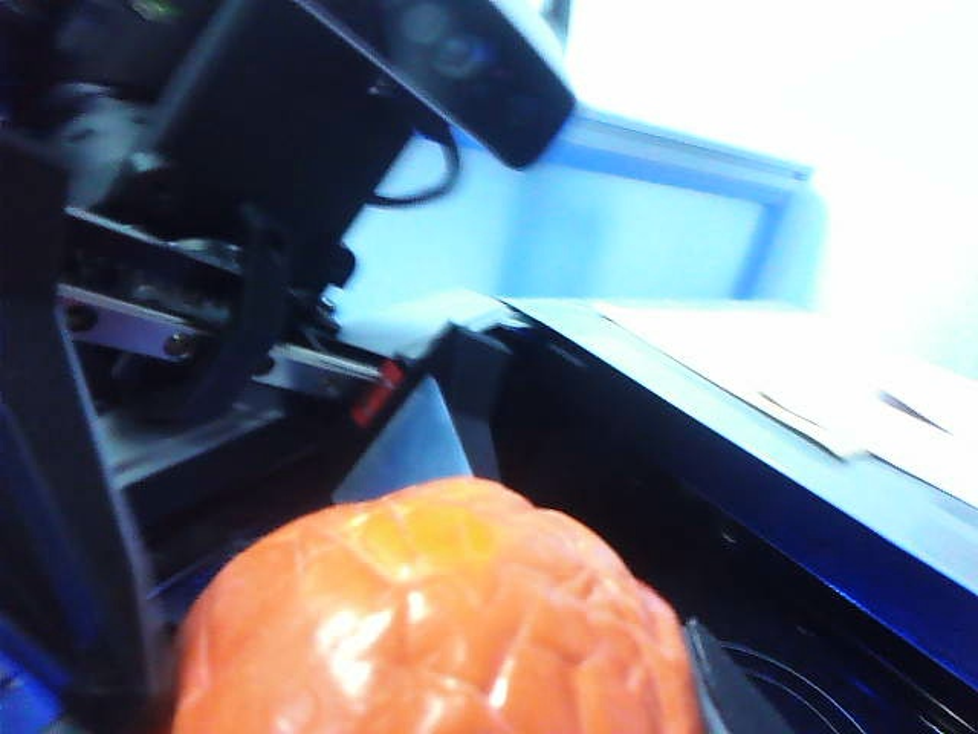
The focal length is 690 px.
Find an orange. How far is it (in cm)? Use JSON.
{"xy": [439, 607], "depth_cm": 7.4}
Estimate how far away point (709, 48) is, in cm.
89.0
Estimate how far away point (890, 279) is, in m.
0.75
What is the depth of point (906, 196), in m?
0.73
